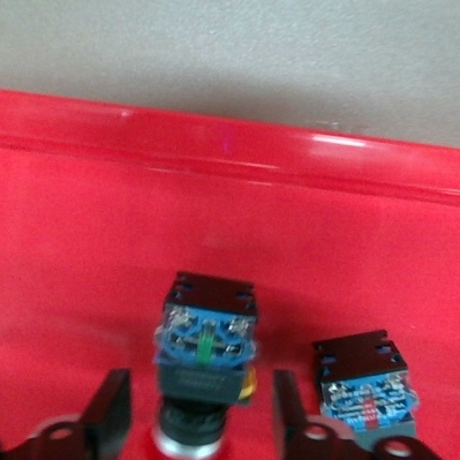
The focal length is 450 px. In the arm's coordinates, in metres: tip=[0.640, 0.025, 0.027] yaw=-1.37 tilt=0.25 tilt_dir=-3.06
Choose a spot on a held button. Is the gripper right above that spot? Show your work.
Held button: pixel (204, 345)
Where the gripper would land: (201, 383)
Error right in the image ≈ 0.002 m
Error up in the image ≈ 0.015 m
Image right, in the arm's axes = (cos(yaw), sin(yaw)) = (cos(-1.37), sin(-1.37)) = (0.199, -0.980)
Image up, in the arm's axes = (-sin(yaw), cos(yaw)) = (0.980, 0.199)
Move = error right · image right + error up · image up = 0.002 · (0.199, -0.980) + 0.015 · (0.980, 0.199) = (0.015, 0.001) m
New position = tip + move = (0.640, 0.025) + (0.015, 0.001) = (0.655, 0.026) m
Length of the move = √(0.015² + 0.001²) = 0.015 m
Lined up (within 0.02 m)? 0.015 < 0.02, so yes
